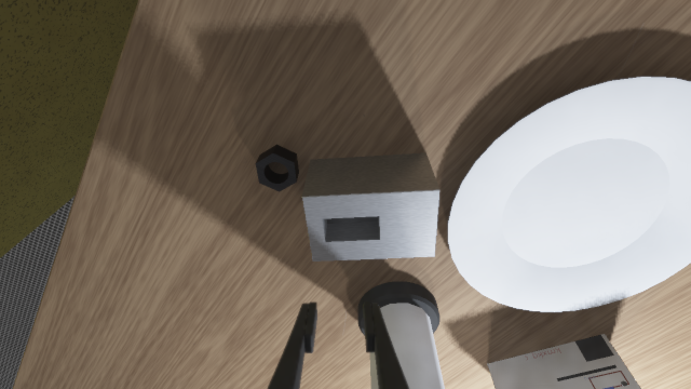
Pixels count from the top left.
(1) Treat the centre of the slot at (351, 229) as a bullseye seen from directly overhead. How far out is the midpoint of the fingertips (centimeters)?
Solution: 7.6cm
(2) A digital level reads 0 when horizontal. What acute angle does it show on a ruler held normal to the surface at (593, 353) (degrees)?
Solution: 0 degrees
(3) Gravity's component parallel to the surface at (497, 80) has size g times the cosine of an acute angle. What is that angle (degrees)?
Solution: 90 degrees
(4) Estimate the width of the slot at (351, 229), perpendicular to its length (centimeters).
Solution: 2.3cm
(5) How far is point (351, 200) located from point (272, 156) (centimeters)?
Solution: 7.8cm
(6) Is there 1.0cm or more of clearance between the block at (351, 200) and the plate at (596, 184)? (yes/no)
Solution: yes
